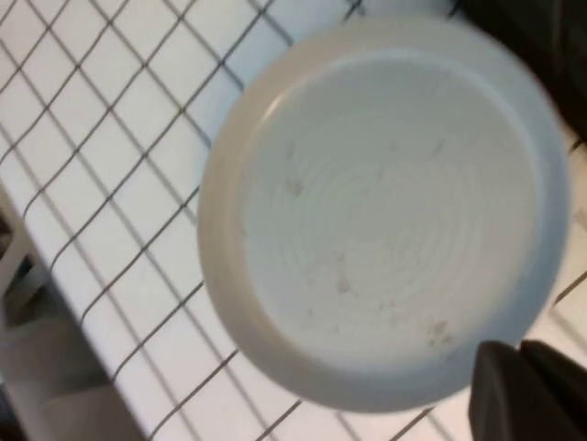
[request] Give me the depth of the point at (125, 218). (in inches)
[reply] It's about 16.3 in away.
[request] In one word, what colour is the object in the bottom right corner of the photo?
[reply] Black
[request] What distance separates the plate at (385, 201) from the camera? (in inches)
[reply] The camera is 12.8 in from the plate at (385, 201).
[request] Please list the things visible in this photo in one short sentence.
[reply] A pale round plate, a white surface with a grid of dark lines, dark objects at the right, and blurry grey shapes at the left are visible.
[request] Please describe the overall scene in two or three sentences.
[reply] A pale greyish-white plate with faint concentric rings and a few marks lies on a white surface crossed by a grid of dark lines. Dark objects appear in the top right and bottom right corners. Blurry grey shapes are visible beyond the surface at the lower left.
